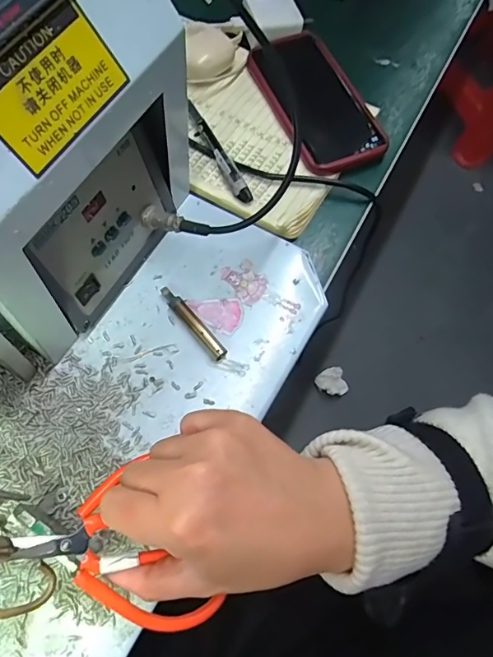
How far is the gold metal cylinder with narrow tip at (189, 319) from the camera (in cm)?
35.5
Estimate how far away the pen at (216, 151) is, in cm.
42.7
